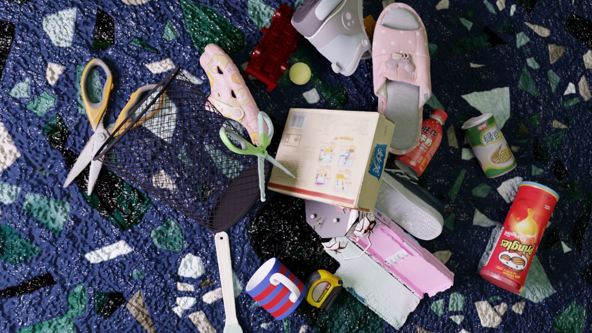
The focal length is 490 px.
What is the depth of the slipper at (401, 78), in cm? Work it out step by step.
Edges: (395, 2), (405, 154)
Physical size across the view ≈ 27.3 cm
Size in pixels = √((405 - 395)² + (154 - 2)²) = 152 px
Distance = focal length · physical size / size in pixels = 490 · 27.3 / 152 = 88.0 cm
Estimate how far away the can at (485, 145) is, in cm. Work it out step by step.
Edges: (474, 117), (504, 174)
Physical size across the view ≈ 13.2 cm
Size in pixels = √((504 - 474)² + (174 - 117)²) = 64 px
Distance = focal length · physical size / size in pixels = 490 · 13.2 / 64 = 101.1 cm
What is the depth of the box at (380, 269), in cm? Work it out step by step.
Edges: (358, 213), (448, 289)
Physical size across the view ≈ 22.1 cm
Size in pixels = √((448 - 358)² + (289 - 213)²) = 118 px
Distance = focal length · physical size / size in pixels = 490 · 22.1 / 118 = 91.8 cm
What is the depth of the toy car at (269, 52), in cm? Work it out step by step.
Edges: (291, 8), (260, 80)
Physical size across the view ≈ 14.0 cm
Size in pixels = √((291 - 260)² + (80 - 8)²) = 78 px
Distance = focal length · physical size / size in pixels = 490 · 14.0 / 78 = 87.9 cm
